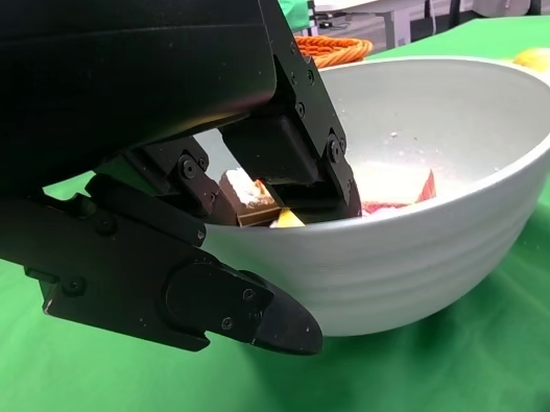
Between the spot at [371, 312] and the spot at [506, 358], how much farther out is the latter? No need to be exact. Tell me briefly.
About 2 cm further away.

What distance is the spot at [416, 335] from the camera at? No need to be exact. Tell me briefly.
Looks like 19 cm.

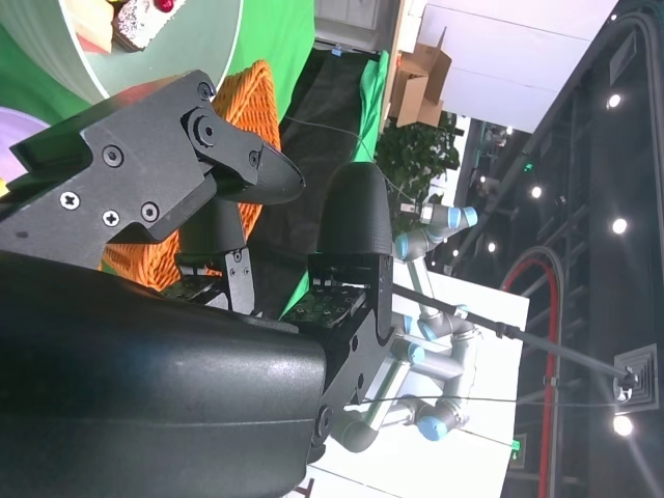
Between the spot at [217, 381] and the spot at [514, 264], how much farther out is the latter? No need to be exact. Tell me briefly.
About 475 cm further away.

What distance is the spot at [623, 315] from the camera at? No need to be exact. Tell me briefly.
Looks like 293 cm.

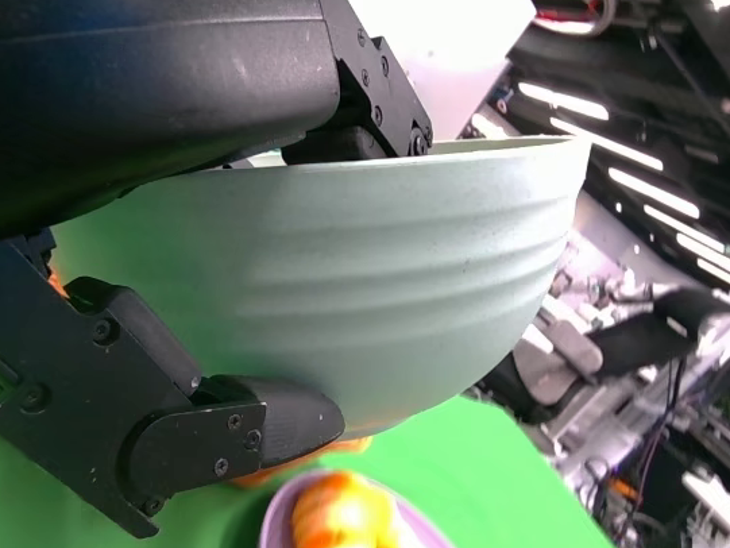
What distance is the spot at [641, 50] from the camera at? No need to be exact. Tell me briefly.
Looks like 455 cm.

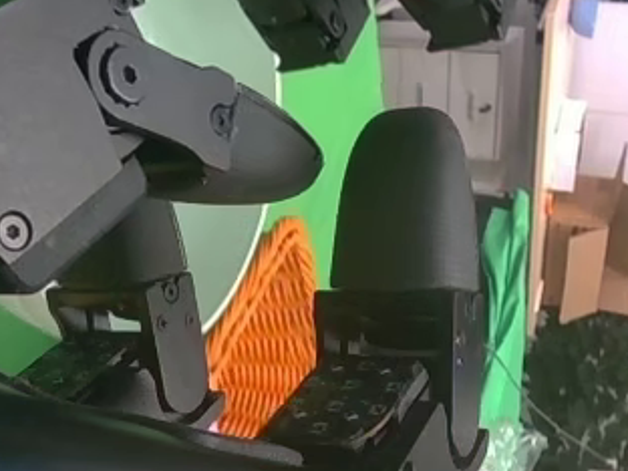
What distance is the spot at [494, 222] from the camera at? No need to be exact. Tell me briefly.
Looks like 131 cm.

